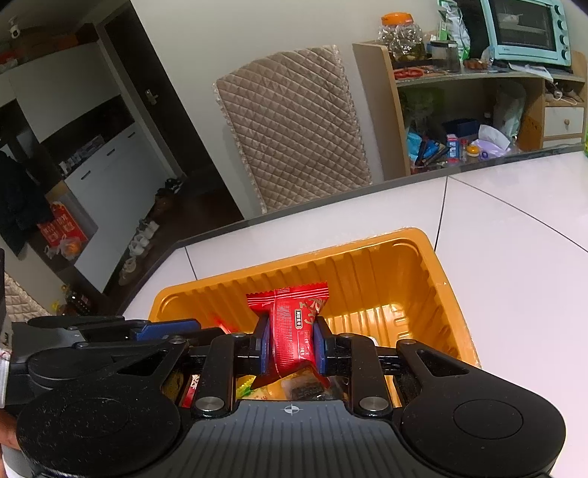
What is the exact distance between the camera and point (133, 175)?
7.494 feet

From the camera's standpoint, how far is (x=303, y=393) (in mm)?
194

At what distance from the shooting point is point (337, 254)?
0.764 ft

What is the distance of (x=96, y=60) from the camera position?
1808 millimetres

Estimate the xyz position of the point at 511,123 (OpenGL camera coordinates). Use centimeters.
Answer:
(82.7, 45.9, -76.0)

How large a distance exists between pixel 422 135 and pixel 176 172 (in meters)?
2.72

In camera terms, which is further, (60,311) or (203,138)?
(60,311)

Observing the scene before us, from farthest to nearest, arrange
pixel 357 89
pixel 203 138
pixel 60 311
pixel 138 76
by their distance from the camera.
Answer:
pixel 138 76
pixel 60 311
pixel 203 138
pixel 357 89

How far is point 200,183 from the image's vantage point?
265.7cm

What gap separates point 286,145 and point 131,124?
229.0cm

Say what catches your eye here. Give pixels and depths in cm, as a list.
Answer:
- red snack packet (292, 330): 13.0 cm

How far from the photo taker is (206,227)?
1.97m

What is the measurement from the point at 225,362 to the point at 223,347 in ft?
0.04

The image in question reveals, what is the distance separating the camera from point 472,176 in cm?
35.1

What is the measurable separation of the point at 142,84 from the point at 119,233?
159.2 centimetres

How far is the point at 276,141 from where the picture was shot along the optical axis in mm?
938

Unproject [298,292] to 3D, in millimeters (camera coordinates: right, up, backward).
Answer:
(2, -30, -154)

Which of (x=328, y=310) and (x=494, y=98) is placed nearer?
(x=328, y=310)
